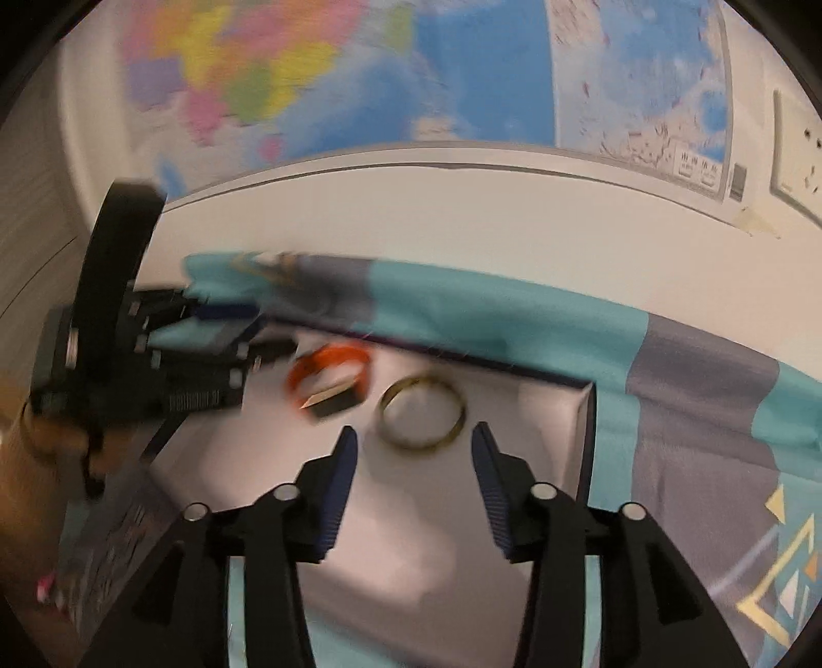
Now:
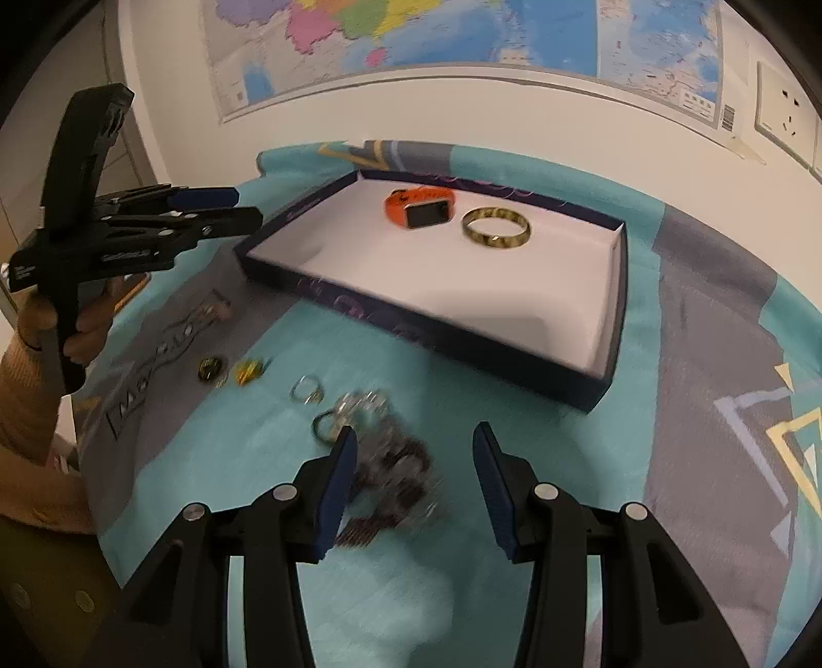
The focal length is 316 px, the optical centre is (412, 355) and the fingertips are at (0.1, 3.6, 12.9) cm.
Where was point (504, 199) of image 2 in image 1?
[432, 361]
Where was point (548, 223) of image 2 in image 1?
[490, 391]
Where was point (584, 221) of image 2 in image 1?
[538, 382]
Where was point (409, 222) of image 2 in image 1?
[315, 410]
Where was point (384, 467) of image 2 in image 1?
out of view
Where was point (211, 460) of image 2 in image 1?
out of view
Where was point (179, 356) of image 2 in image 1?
[127, 569]
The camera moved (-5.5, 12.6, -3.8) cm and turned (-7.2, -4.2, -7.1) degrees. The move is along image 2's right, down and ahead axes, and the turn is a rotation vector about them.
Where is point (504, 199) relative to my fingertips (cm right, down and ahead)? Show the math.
Match in image 1: (432, 361)
Lens distortion: too large to triangulate
Depth ≈ 26.4 cm
Right of the camera ≈ 8.7 cm
Down from the camera ≈ -14.8 cm
Offset = (right, down, depth) - fingertips = (8.7, -14.8, 26.4) - (0.1, 3.6, 12.9) = (8.6, -18.4, 13.5) cm
Between the fingers? no
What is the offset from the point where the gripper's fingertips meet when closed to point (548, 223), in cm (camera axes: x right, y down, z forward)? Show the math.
Match in image 1: (490, 391)
Lens distortion: too large to triangulate
Depth ≈ 25.2 cm
Right of the camera ≈ 12.5 cm
Down from the camera ≈ -12.2 cm
Offset = (right, down, depth) - fingertips = (12.5, -12.2, 25.2) - (0.1, 3.6, 12.9) = (12.4, -15.8, 12.3) cm
Between the fingers? no
